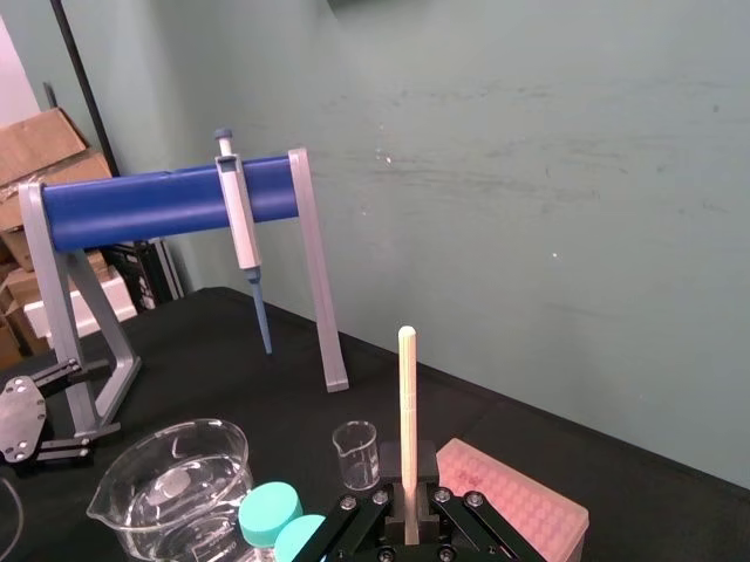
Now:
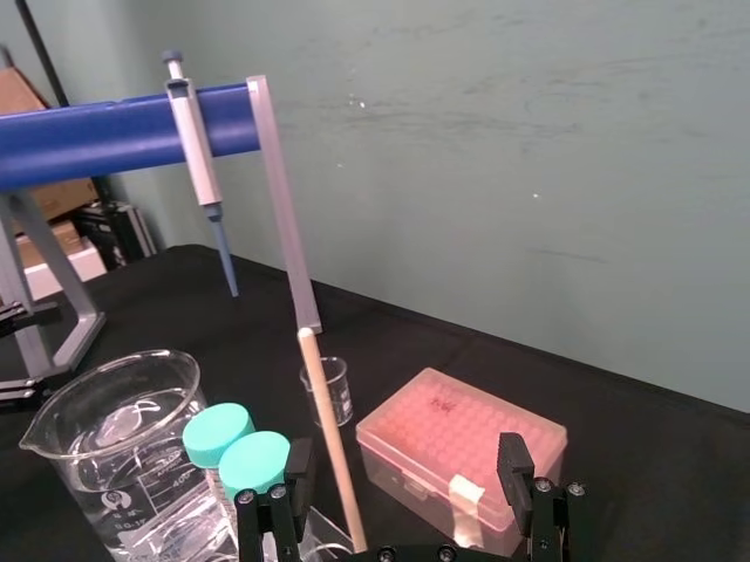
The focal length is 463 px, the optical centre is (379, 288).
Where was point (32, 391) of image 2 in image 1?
[87, 450]
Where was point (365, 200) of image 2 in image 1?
[387, 248]
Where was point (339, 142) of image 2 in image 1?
[364, 192]
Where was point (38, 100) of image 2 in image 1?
[78, 138]
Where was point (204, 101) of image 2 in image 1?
[249, 172]
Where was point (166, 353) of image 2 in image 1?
[218, 423]
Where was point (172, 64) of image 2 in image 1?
[223, 141]
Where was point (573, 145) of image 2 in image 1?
[592, 211]
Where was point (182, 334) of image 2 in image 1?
[213, 383]
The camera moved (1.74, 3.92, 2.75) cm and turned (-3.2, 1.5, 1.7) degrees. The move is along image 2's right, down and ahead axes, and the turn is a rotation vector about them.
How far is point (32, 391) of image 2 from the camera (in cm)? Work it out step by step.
Same point in image 1: (87, 450)
Lens distortion: small
With the camera's turn undone = (87, 450) rotated by (3.2, -1.5, -1.7) degrees = (80, 433)
Disparity in x = 80 − 32 = 48 px
Pixels from centre = 80 − 379 = -299 px
Depth = (focal length × move right − pixels from centre × move ahead) ÷ disparity = (463 × 1.74 − (-299) × 2.75) ÷ 48 = (805.62 − (-822.25)) ÷ 48 = 1627.87 ÷ 48 = 33.9 cm
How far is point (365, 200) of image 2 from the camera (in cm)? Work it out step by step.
Same point in image 1: (387, 248)
Lens distortion: small
With the camera's turn undone = (387, 248) rotated by (3.2, -1.5, -1.7) degrees = (373, 222)
Disparity in y = 222 − 200 = 22 px
Pixels from centre = 222 − 288 = -66 px
Depth = (focal length × move down − pixels from centre × move ahead) ÷ disparity = (463 × 3.92 − (-66) × 2.75) ÷ 22 = (1814.96 − (-181.5)) ÷ 22 = 1996.46 ÷ 22 = 90.7 cm
